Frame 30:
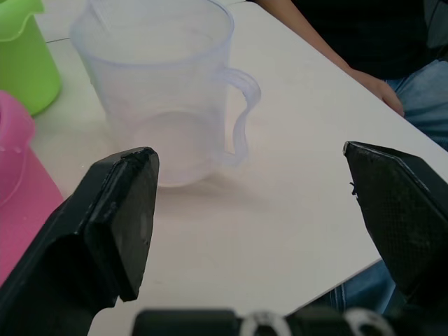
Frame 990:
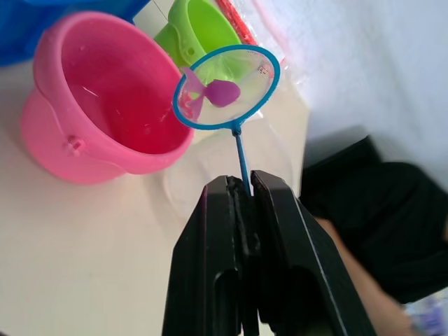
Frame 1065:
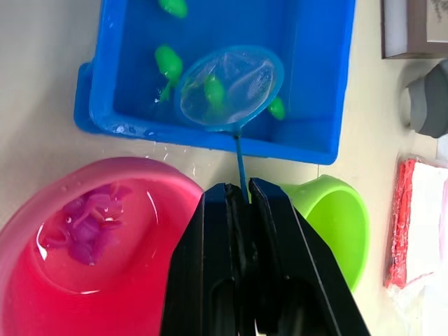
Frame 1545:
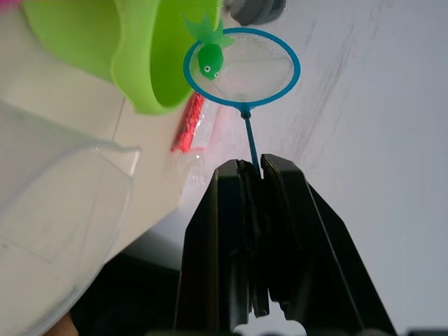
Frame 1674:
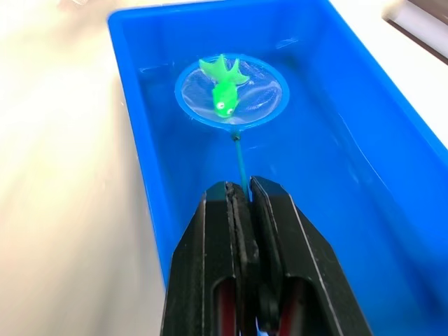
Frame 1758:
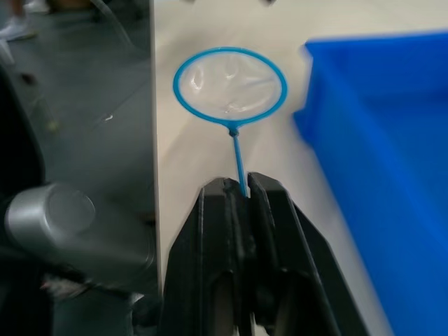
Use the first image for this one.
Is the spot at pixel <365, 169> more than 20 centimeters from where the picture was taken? no
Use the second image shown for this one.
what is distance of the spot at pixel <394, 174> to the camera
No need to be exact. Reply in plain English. Its depth is about 88 centimeters.
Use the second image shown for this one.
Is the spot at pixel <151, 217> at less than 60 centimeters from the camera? yes
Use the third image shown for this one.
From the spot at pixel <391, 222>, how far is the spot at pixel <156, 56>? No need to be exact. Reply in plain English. Around 44 centimeters.
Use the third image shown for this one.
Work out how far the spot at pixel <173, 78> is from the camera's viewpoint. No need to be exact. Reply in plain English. Depth: 19 centimeters.
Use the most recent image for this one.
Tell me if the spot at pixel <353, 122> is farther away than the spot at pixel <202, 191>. yes
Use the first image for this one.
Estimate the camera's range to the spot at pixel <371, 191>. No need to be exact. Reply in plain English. I'd say 8 centimeters.
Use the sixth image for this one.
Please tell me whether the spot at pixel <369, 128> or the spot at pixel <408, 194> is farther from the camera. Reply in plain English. The spot at pixel <369, 128>.
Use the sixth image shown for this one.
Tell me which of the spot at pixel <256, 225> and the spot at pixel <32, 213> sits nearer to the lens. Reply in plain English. The spot at pixel <256, 225>, it seems.
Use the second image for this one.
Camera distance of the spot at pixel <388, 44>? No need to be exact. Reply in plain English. I'd estimate 73 centimeters.
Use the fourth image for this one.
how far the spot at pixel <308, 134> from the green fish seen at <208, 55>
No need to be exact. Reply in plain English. roughly 57 centimeters
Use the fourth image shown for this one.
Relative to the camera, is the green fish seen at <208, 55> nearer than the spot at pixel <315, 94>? yes
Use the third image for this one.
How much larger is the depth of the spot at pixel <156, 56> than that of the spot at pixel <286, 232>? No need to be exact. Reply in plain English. Approximately 13 centimeters.
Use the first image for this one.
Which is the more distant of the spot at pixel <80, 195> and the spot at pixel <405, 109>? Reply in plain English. The spot at pixel <405, 109> is the farther one.
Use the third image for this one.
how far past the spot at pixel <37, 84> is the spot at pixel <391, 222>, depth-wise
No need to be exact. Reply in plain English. Close to 27 centimeters.
